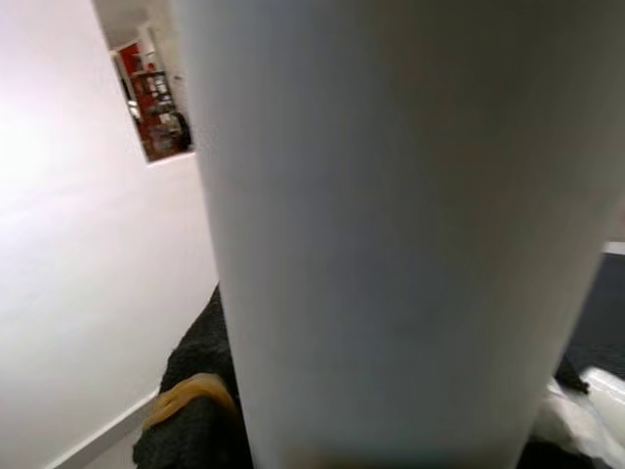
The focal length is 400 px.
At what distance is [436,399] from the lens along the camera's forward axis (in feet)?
0.198

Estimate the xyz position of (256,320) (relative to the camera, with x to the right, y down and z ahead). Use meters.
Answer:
(-0.009, 0.014, 0.061)

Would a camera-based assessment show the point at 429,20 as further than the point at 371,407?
No

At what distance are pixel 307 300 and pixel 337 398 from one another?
0.018 m

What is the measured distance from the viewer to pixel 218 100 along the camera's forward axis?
51 millimetres

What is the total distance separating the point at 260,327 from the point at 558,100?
0.163 feet

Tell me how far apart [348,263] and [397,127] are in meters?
0.018

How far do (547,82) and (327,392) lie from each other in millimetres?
51

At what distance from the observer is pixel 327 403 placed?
0.202ft

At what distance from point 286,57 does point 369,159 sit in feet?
0.049

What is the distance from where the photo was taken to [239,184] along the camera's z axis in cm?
5.4

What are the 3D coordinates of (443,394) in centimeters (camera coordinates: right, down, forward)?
(2.0, 2.5, 6.0)

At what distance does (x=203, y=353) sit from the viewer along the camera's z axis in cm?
6.8

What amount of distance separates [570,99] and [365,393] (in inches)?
1.88

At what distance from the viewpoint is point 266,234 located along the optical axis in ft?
0.178

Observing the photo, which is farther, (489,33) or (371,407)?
(371,407)

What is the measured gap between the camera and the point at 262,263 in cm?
5.6

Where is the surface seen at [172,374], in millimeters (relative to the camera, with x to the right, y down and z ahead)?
(-23, 24, 66)

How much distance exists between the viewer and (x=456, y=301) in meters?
0.053

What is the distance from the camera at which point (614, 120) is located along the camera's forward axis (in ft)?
0.150
